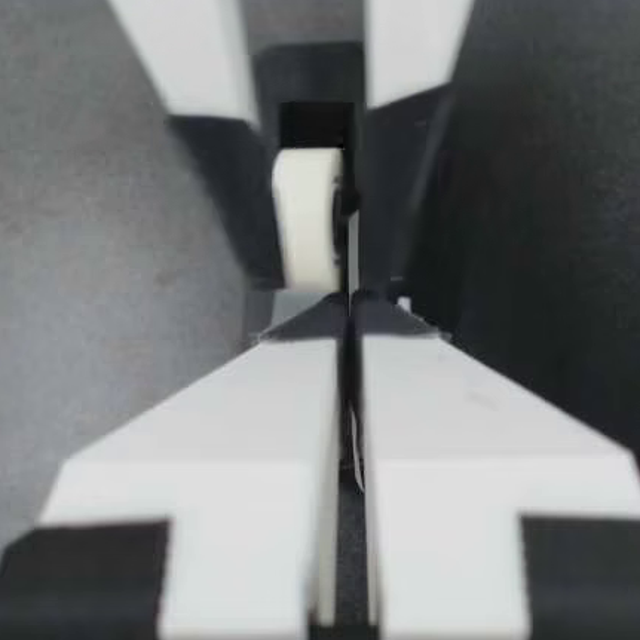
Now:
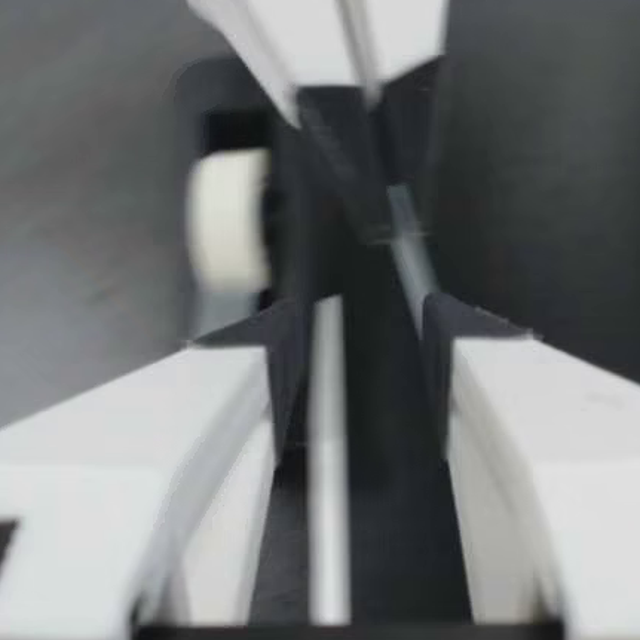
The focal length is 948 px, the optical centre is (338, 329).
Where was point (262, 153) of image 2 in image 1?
[335, 152]
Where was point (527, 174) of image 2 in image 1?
[618, 174]
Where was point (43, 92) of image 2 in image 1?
[113, 58]
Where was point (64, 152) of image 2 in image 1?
[133, 123]
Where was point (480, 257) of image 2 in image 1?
[562, 261]
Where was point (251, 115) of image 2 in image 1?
[332, 106]
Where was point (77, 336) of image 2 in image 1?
[143, 319]
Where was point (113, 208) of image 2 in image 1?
[182, 186]
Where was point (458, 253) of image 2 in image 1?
[539, 255]
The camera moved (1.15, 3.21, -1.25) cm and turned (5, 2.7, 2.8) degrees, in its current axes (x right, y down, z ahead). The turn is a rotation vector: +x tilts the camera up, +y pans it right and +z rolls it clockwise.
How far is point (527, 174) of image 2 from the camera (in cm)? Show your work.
Same point in image 1: (618, 174)
Lens distortion: small
Corrected for the turn = (618, 174) rotated by (-5, -2.7, -2.8) degrees = (562, 247)
Disparity in y = 247 - 174 = 73 px
Pixels from centre = 247 - 329 = -82 px
Depth = (focal length * move down - pixels from centre * move ahead) / disparity = (948 * 3.21 - (-82) * (-1.25)) / 73 = (3043.08 - 102.5) / 73 = 2940.58 / 73 = 40.3 cm
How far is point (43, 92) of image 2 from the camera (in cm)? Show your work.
Same point in image 1: (113, 58)
Lens distortion: small
Corrected for the turn = (113, 58) rotated by (-5, -2.7, -2.8) degrees = (59, 155)
Disparity in y = 155 - 92 = 63 px
Pixels from centre = 155 - 329 = -174 px
Depth = (focal length * move down - pixels from centre * move ahead) / disparity = (948 * 3.21 - (-174) * (-1.25)) / 63 = (3043.08 - 217.5) / 63 = 2825.58 / 63 = 44.9 cm
